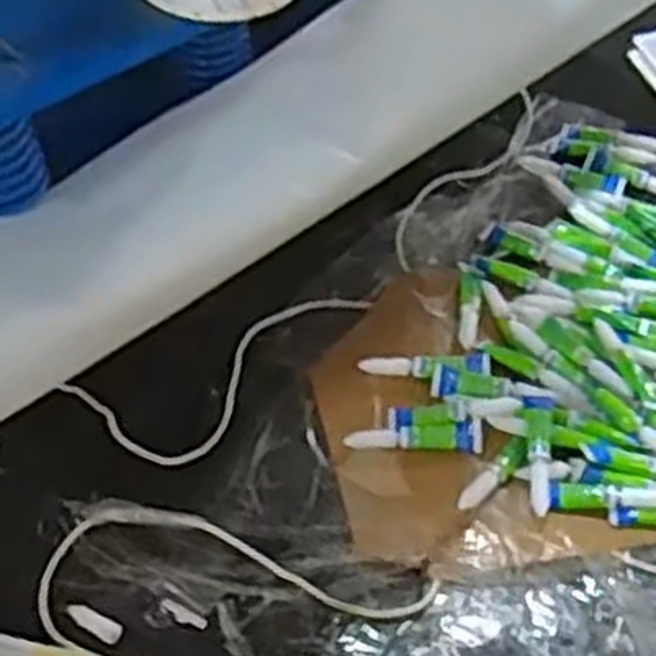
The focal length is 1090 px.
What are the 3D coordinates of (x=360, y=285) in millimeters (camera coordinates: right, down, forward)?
(23, -29, 762)

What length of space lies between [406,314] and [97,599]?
0.276 meters

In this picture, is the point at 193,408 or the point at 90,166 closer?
the point at 90,166

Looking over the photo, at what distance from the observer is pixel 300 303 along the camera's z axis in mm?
754

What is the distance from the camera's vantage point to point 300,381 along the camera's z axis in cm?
70.5

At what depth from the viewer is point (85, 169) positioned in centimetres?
58.4

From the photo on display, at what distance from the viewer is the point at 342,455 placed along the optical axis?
66.6 cm

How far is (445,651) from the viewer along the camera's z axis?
589 mm

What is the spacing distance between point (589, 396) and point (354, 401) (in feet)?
0.483

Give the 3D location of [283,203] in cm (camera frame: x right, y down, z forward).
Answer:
(-2.4, -6.7, 59.9)

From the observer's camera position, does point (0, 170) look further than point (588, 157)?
No

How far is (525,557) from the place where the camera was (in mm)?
617

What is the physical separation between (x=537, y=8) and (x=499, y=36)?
3.7 cm

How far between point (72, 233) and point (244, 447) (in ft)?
0.576

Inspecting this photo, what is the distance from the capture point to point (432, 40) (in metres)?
0.631

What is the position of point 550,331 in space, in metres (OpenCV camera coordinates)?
(0.145, 0.002, 0.703)

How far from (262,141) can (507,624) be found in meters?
0.299

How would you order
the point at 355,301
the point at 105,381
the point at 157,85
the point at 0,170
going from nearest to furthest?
1. the point at 0,170
2. the point at 157,85
3. the point at 105,381
4. the point at 355,301

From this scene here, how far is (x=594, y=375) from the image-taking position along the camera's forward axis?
678 mm

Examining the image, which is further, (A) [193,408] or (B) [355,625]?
(A) [193,408]

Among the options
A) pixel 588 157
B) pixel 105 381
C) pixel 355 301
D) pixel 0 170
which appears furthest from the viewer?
pixel 588 157

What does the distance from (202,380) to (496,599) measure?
23.3 cm

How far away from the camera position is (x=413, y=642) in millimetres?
592
